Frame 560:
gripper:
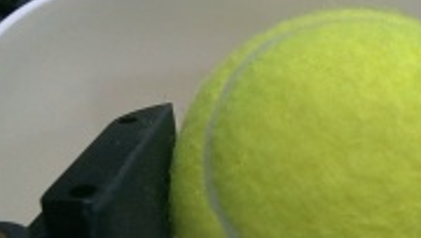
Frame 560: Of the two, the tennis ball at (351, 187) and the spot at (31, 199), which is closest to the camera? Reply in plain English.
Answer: That's the tennis ball at (351, 187).
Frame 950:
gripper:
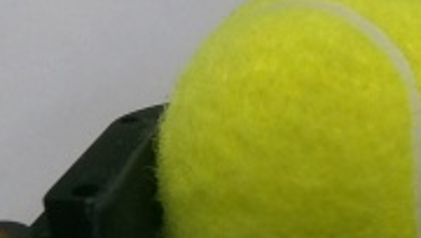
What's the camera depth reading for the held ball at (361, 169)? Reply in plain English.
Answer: The camera is 6.9 centimeters from the held ball at (361, 169).
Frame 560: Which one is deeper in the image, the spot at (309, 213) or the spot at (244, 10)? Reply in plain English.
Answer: The spot at (244, 10) is more distant.
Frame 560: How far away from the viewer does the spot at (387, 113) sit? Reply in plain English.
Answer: I'd estimate 7.9 centimeters.
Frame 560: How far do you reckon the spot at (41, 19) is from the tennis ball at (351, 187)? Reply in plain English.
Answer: It's about 8.8 centimeters.
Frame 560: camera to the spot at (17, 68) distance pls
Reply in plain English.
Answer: Depth: 13.2 centimeters.
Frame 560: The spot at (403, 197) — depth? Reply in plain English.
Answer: 7.7 centimeters from the camera.
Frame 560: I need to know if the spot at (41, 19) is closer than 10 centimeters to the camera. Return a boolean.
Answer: False
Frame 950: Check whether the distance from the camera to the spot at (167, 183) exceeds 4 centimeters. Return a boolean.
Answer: True
